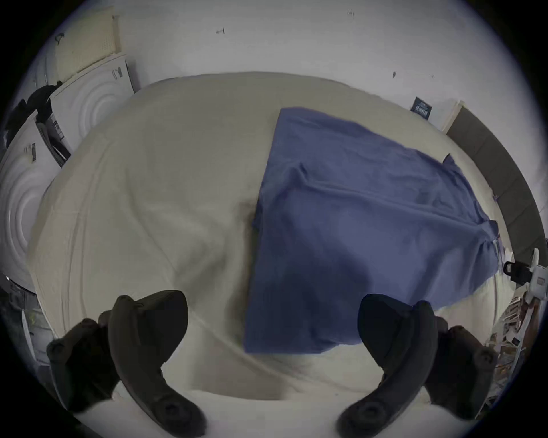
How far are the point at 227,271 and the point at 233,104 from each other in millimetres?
338

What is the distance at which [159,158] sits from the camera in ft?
0.63

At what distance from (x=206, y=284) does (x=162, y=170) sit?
0.540 ft

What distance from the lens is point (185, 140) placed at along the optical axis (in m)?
0.21

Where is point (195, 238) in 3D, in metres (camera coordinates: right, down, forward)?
(-0.074, 0.018, 0.140)

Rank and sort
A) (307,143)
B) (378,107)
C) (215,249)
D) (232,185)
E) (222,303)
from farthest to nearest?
1. (378,107)
2. (307,143)
3. (232,185)
4. (215,249)
5. (222,303)

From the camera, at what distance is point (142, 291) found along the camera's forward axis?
112 mm

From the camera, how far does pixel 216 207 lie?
15.8 cm

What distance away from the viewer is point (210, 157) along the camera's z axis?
0.19m

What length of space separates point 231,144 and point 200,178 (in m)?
0.07

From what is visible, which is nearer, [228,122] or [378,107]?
[228,122]

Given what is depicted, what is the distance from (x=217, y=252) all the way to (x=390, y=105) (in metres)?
0.98

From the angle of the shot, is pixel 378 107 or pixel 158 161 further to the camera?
pixel 378 107

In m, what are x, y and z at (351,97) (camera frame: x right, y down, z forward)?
(0.287, -0.457, 0.444)

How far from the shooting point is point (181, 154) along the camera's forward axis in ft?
0.65

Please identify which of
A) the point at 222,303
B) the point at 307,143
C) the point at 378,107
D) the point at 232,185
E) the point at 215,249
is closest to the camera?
the point at 222,303

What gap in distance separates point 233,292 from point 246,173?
129 mm

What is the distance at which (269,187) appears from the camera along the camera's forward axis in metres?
0.17

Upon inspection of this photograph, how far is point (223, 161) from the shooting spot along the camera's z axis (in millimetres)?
191

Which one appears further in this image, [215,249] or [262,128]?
[262,128]

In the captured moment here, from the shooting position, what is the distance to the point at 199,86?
15.88 inches

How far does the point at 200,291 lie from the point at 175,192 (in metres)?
0.12

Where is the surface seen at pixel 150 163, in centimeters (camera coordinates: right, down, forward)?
(-18.7, -8.5, 18.8)
